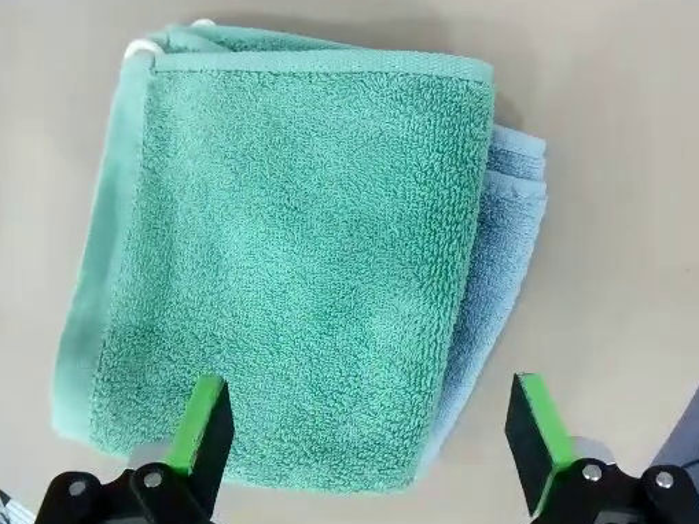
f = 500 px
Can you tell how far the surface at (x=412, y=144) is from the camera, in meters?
0.168 m
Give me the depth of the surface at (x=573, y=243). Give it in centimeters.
21.2 cm
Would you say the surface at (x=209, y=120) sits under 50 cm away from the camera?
yes
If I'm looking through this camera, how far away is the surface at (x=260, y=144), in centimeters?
18.0 cm
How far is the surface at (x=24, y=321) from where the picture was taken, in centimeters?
30.6 cm
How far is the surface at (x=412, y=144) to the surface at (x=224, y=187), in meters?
0.073 m
